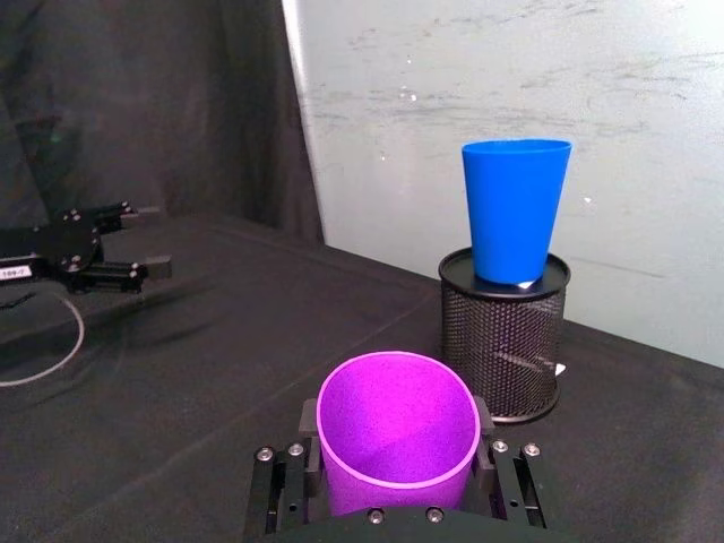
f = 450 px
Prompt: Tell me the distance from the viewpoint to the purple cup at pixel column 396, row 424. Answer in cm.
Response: 17.0

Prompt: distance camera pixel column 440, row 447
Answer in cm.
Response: 16.3

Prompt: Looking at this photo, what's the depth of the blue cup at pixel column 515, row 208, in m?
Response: 0.254

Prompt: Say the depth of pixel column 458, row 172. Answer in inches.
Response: 30.5

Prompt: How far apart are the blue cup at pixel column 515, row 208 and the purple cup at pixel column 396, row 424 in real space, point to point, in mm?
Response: 147

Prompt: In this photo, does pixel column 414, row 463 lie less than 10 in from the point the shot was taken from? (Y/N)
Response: Y.

